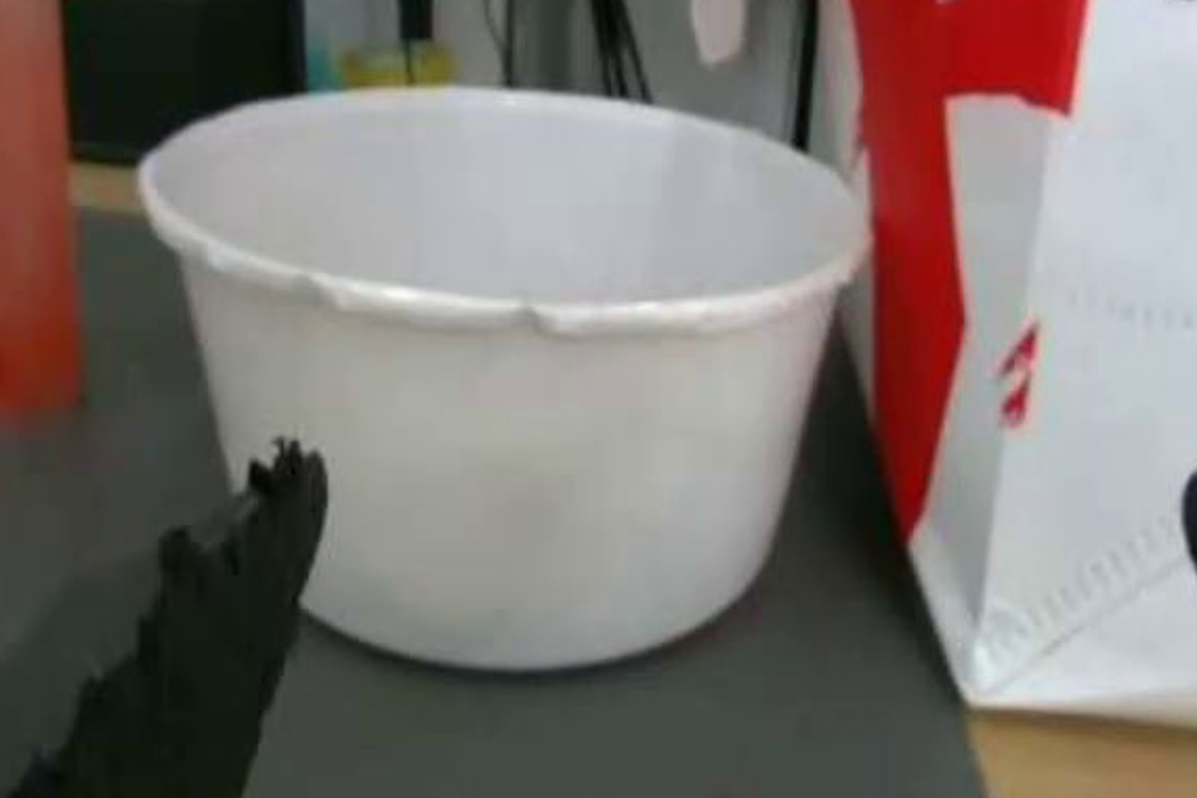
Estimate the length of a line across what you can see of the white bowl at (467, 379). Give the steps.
True size ≈ 17.8 cm
Opposite edges: (204, 379), (817, 379)
Apparent size = 817 − 204 = 613 px
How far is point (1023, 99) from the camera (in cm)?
25.5
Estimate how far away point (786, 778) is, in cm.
27.7
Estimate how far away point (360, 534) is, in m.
0.276
